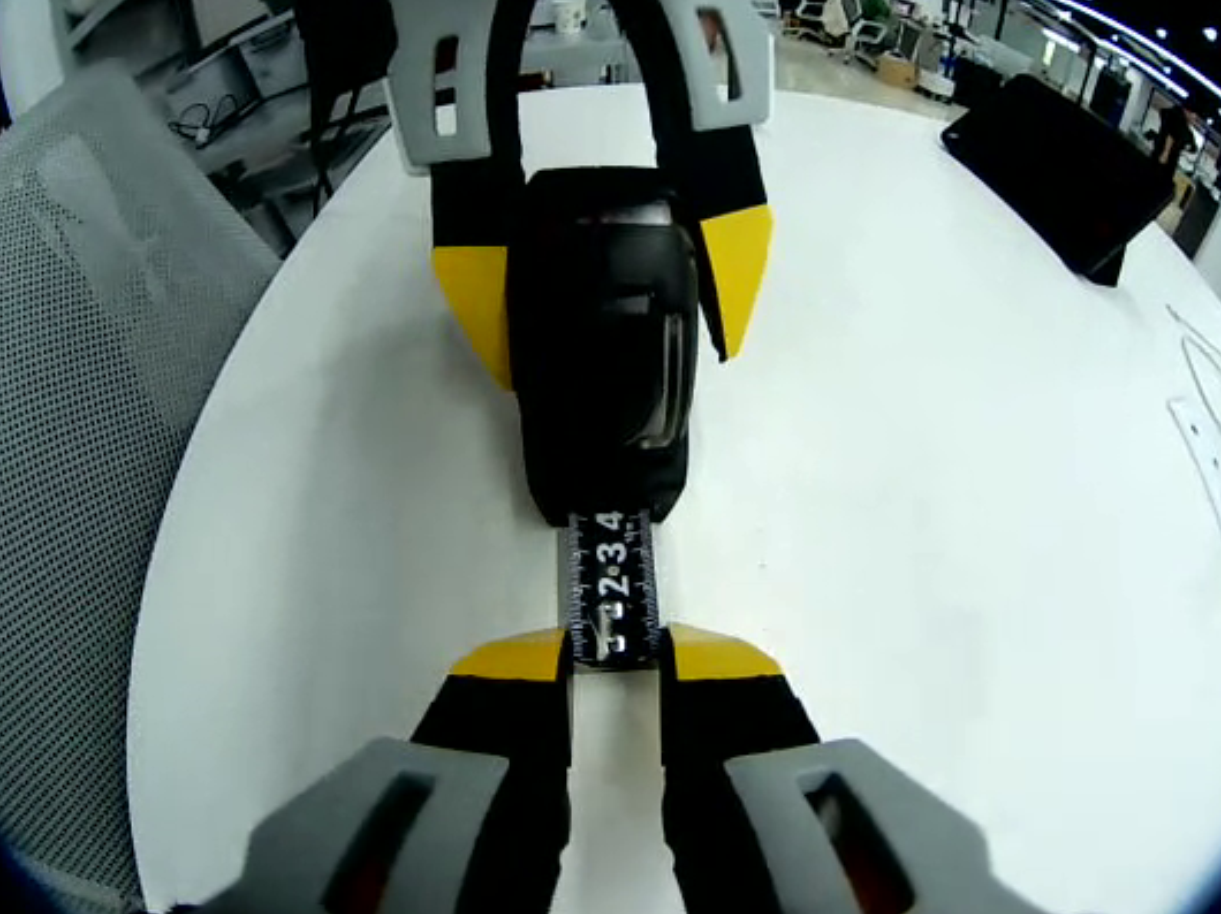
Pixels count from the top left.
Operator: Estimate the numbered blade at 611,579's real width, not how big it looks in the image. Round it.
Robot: The span of the numbered blade at 611,579 from edge to edge is 0.02 m.
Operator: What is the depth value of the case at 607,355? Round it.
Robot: The case at 607,355 has a depth from the camera of 0.10 m.
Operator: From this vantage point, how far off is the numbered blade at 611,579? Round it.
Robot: The numbered blade at 611,579 appears at a camera distance of 0.12 m.
